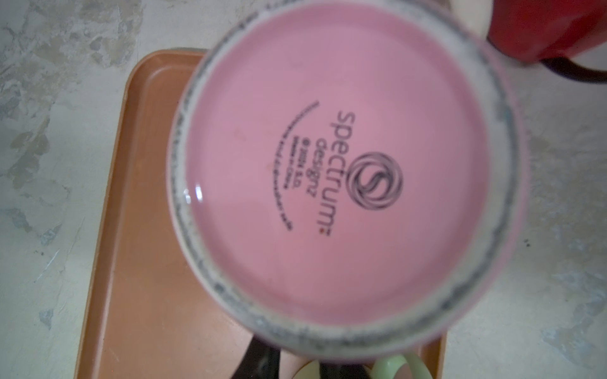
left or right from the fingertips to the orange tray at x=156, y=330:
Left
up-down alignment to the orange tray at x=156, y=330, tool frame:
9 centimeters down
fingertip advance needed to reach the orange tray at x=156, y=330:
5 centimeters
